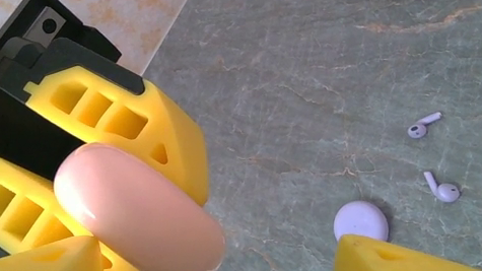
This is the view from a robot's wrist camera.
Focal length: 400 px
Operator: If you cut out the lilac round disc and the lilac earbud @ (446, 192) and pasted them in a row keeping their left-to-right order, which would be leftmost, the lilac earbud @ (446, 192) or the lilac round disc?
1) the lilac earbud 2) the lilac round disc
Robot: 2
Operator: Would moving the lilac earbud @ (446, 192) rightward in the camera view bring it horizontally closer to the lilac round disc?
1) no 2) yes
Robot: 1
